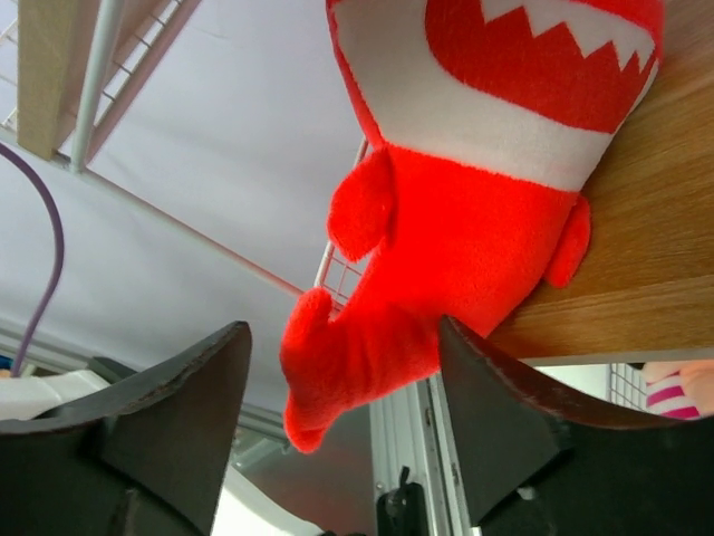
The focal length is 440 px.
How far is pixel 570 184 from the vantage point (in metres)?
0.146

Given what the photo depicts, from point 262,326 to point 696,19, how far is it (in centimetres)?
51.8

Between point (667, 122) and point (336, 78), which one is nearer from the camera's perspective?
point (667, 122)

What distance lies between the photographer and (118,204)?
1.324 ft

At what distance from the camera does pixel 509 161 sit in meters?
0.139

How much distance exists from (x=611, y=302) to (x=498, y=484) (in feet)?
0.274

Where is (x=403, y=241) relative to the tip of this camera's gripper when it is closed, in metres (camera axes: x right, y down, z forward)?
(0.020, -0.029, 0.001)

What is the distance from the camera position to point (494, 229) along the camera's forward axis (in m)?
0.145

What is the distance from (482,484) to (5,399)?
0.408 m

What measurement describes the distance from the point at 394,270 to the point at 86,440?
0.107 metres

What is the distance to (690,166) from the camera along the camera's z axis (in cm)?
14.3

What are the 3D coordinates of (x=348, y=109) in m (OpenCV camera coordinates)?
(-0.009, -0.141, 0.386)

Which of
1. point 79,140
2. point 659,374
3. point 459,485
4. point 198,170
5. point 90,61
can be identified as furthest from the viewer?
point 459,485

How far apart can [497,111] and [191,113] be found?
31.6 centimetres

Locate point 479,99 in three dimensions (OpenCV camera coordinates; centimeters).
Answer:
(3.6, -5.2, 13.3)

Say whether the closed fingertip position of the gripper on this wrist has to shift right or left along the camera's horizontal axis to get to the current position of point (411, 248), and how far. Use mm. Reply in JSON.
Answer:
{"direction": "right", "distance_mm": 23}

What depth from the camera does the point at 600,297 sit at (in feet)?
0.480

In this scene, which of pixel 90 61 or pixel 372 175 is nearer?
pixel 90 61

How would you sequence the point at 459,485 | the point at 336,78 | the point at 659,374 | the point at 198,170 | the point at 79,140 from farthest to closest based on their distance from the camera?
1. the point at 459,485
2. the point at 198,170
3. the point at 336,78
4. the point at 659,374
5. the point at 79,140

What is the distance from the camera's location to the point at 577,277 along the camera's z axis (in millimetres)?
157

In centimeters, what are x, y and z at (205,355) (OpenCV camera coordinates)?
(-3.8, 2.1, 10.8)

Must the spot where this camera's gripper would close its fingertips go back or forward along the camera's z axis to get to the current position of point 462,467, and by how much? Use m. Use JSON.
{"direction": "back", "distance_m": 0.030}

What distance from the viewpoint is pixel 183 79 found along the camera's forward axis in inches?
13.93

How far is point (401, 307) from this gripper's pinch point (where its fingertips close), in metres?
0.021

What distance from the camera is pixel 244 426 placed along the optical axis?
0.699m

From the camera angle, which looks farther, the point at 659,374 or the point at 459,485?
the point at 459,485

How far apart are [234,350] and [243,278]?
0.400 metres
